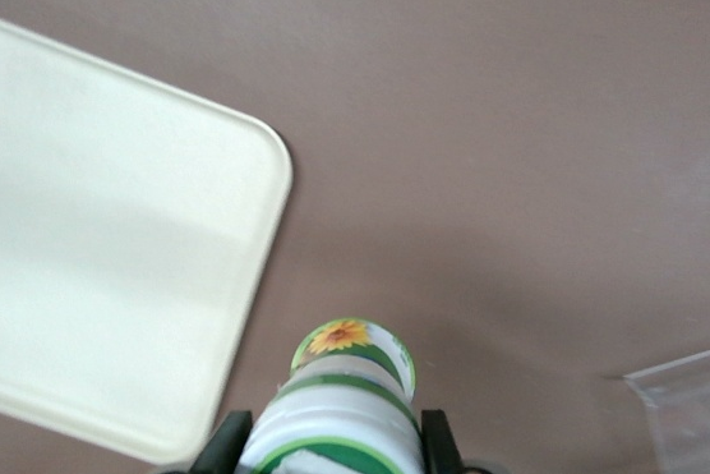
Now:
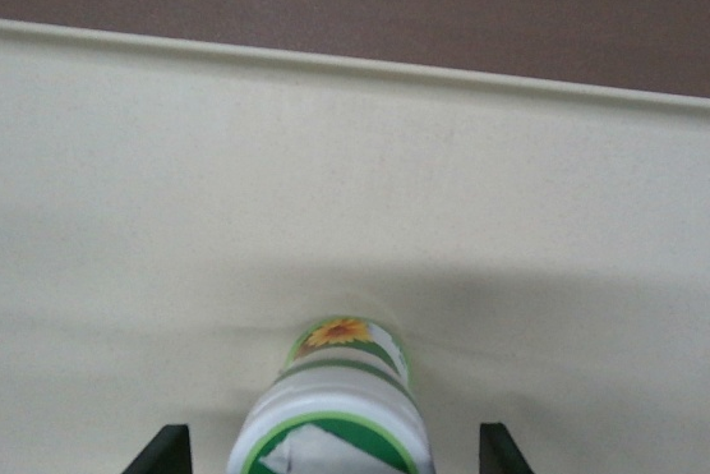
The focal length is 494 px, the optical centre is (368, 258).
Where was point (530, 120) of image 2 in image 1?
[133, 93]
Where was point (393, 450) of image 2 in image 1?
moved
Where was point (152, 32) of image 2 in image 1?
out of view
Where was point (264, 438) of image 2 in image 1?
moved
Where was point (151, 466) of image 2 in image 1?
on the gripper
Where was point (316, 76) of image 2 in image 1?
[6, 32]
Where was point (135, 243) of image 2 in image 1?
out of view
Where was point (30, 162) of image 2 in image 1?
out of view
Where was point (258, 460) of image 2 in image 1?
moved
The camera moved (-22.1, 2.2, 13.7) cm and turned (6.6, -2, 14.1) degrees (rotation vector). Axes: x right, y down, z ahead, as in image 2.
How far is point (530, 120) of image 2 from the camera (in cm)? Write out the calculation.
Same point in image 1: (133, 93)
Lens distortion: small
With the camera's turn undone = (133, 93) rotated by (-6.6, 2, -14.1) degrees = (134, 213)
Shift in x = 134 - 530 = -396 px
Pixels from centre = 134 - 368 = -234 px
Depth = (focal length × move right - pixels from centre × move ahead) / shift = (494 × (-22.1) - (-234) × 13.7) / (-396) = (-10917.4 - (-3205.8)) / (-396) = -7711.6 / (-396) = 19.5 cm
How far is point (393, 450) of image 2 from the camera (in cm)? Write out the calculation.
Same point in image 1: it moved, so can't triangulate
Estimated depth ≈ 11.9 cm
